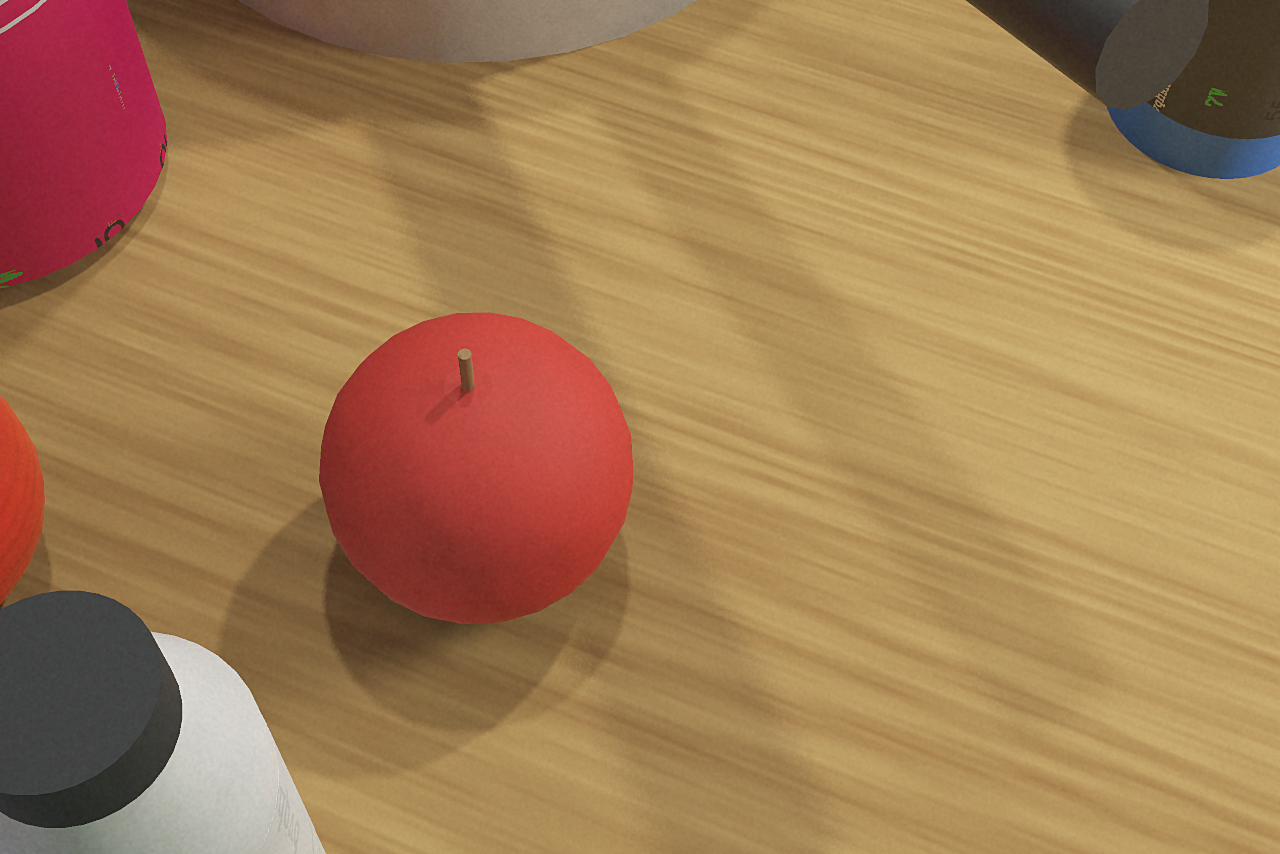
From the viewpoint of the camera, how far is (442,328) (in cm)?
30.3

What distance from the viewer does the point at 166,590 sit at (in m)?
0.330

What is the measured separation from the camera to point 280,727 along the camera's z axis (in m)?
0.314

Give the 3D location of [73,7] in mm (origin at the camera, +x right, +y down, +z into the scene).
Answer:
(-122, -90, 330)

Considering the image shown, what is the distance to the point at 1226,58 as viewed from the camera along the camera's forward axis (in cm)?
37.2

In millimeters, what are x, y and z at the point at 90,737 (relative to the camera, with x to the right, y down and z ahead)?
(-73, 41, 205)

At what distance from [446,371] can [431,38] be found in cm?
15.5

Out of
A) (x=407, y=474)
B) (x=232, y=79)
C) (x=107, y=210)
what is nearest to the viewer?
(x=407, y=474)

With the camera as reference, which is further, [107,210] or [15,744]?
[107,210]

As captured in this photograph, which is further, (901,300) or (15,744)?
(901,300)

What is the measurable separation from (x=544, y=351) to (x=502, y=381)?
1.3 cm

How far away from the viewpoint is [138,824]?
0.709ft

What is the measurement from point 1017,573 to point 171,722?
0.193 metres

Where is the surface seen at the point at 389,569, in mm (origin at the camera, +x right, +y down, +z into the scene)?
(-48, 27, 294)

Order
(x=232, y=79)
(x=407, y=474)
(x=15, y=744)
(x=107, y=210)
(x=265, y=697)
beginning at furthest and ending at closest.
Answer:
(x=232, y=79) → (x=107, y=210) → (x=265, y=697) → (x=407, y=474) → (x=15, y=744)

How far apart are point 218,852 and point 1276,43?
298mm

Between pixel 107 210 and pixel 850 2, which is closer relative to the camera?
pixel 107 210

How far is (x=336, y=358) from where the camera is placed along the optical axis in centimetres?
36.5

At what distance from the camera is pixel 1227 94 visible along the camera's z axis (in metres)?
0.380

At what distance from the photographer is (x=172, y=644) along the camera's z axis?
23.8cm

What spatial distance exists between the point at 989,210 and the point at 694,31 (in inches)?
3.90

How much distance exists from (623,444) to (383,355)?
5.0 cm

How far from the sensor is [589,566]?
30.5 cm
